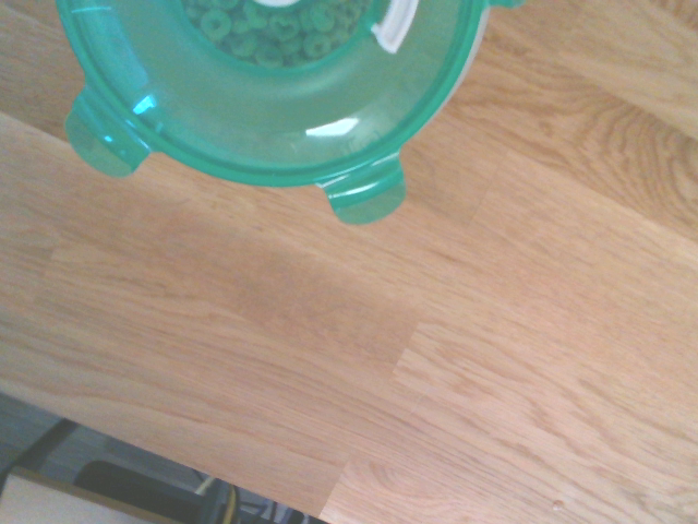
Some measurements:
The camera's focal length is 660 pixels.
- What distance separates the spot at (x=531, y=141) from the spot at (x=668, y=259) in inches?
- 4.2 inches.
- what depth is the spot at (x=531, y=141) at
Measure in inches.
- 14.2 inches.
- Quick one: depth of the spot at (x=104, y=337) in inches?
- 14.7 inches.
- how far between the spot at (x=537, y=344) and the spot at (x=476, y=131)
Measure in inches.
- 5.1 inches.
